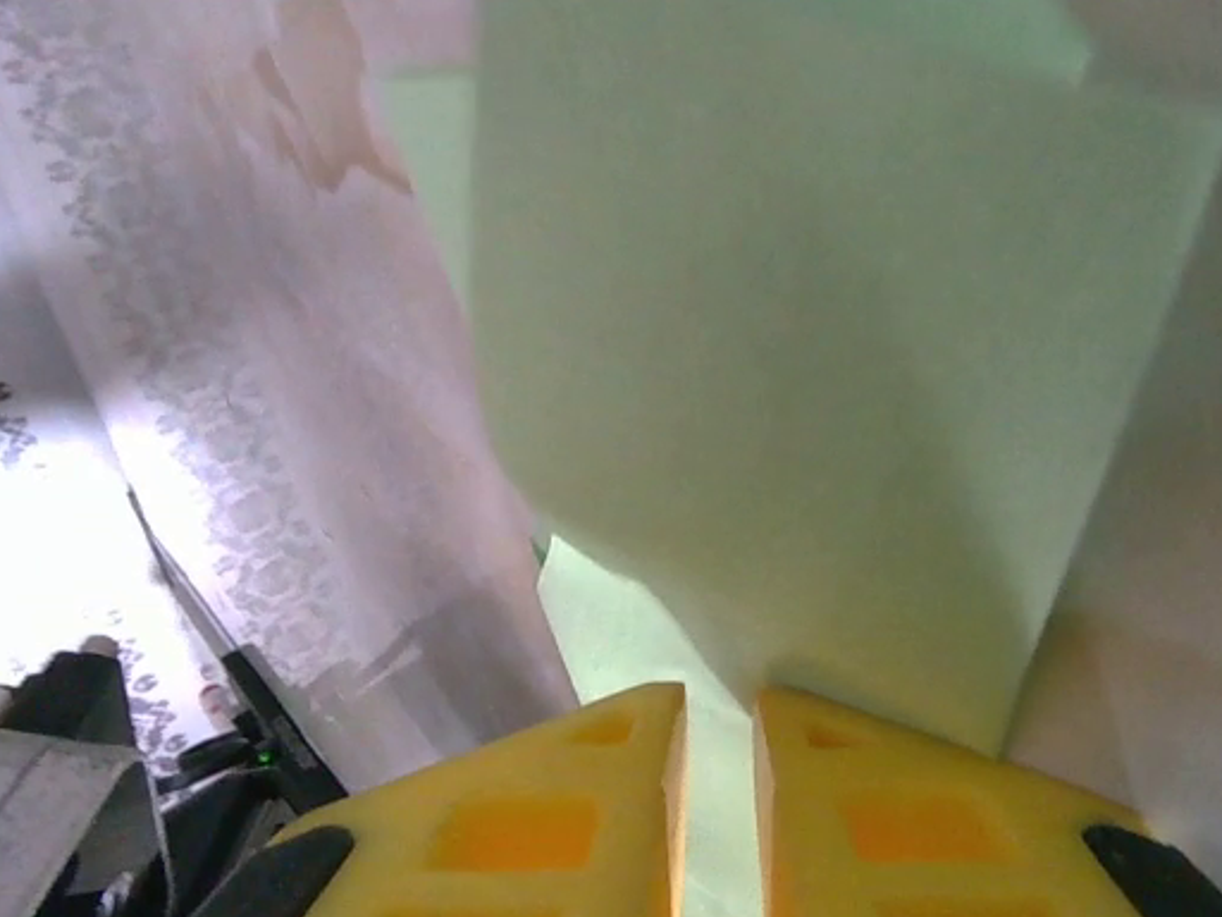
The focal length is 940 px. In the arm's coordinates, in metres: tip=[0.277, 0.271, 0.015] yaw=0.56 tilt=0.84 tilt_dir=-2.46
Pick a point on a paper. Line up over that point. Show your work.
Paper: at (843, 345)
Where the gripper would land: (744, 719)
Offset right in the image ~ 0.008 m
Offset up in the image ~ 0.047 m
Image right, in the arm's axes = (cos(yaw), sin(yaw)) = (cos(0.56), sin(0.56)) = (0.847, 0.531)
Image up, in the arm's axes = (-sin(yaw), cos(yaw)) = (-0.531, 0.847)
Move = offset right * image right + offset up * image up = 0.008 * (0.847, 0.531) + 0.047 * (-0.531, 0.847) = (-0.018, 0.044) m
Goal = tip + move = (0.277, 0.271) + (-0.018, 0.044) = (0.259, 0.315) m
Distance to move = sqrt((-0.018)**2 + 0.044**2) = 0.048 m
Lined up to begin with (within 0.02 m)? 0.048 >= 0.02, so no
